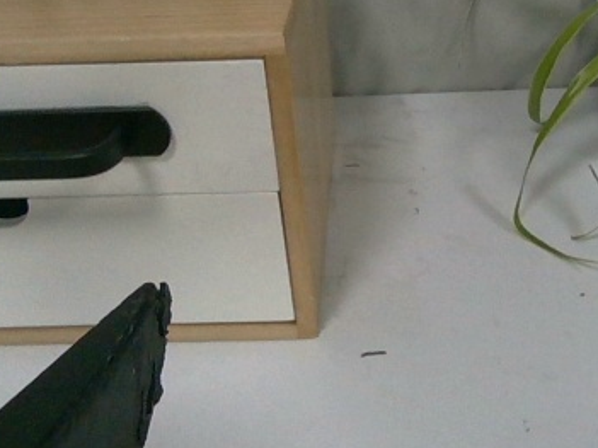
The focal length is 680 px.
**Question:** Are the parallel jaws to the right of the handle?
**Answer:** Yes

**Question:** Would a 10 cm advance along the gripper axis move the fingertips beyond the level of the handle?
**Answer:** No

